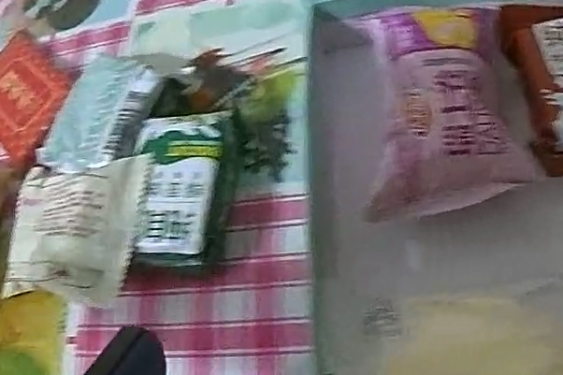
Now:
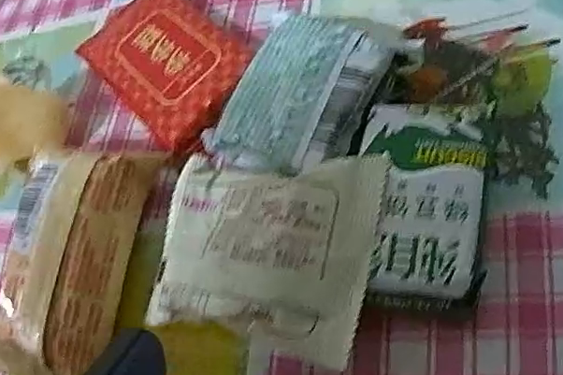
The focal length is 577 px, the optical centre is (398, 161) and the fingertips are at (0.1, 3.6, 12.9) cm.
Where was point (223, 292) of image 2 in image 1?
[40, 260]
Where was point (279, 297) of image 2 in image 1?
[72, 260]
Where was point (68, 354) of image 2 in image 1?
out of view
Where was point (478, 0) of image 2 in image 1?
[249, 30]
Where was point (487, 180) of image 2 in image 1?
[226, 168]
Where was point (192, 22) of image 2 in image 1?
[38, 66]
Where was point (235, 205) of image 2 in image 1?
[52, 198]
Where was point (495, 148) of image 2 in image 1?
[241, 145]
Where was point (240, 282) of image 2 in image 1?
[50, 251]
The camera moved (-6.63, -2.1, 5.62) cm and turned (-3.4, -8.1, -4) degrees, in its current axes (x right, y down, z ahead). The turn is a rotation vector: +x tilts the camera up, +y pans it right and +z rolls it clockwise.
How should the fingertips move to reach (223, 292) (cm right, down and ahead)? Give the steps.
Same point in image 1: (40, 260)
Lens distortion: too large to triangulate
Estimated depth: about 16.8 cm
Right of the camera: about -5.3 cm
Down from the camera: about 4.0 cm
From the fingertips = (right, down, depth) - fingertips = (-5.3, 4.0, 16.8) - (0.1, 3.6, 12.9) = (-5.4, 0.4, 3.9) cm
Between the fingers? no
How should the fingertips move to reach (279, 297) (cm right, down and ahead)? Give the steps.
Same point in image 1: (72, 260)
Lens distortion: too large to triangulate
Estimated depth: about 16.2 cm
Right of the camera: about -3.5 cm
Down from the camera: about 3.9 cm
From the fingertips = (right, down, depth) - fingertips = (-3.5, 3.9, 16.2) - (0.1, 3.6, 12.9) = (-3.6, 0.3, 3.3) cm
Between the fingers? no
